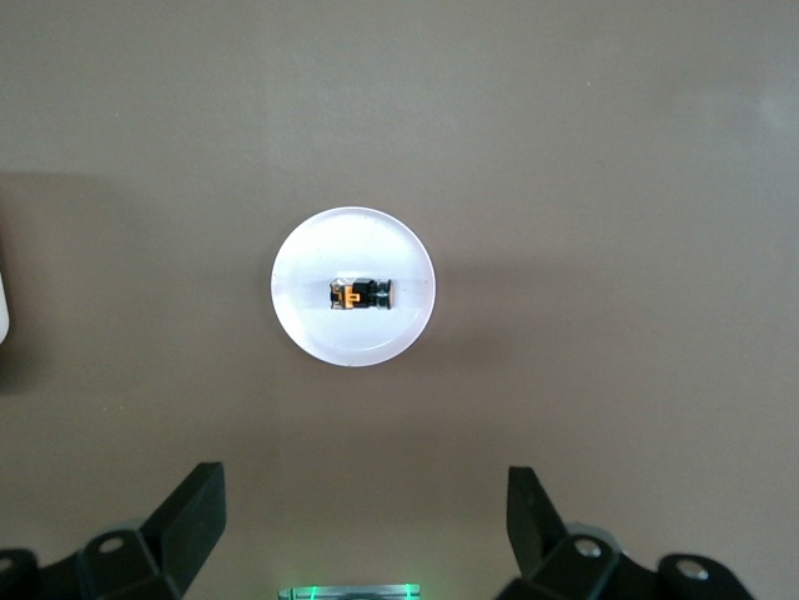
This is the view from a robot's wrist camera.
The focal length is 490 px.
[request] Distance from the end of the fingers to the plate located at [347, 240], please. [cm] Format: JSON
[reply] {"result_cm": 41.1}
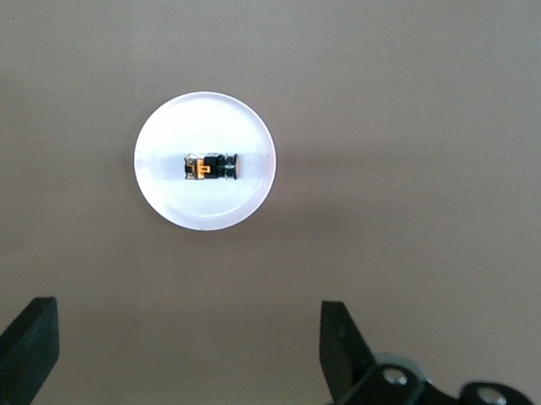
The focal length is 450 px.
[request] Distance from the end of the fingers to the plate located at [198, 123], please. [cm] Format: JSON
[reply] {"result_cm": 44.0}
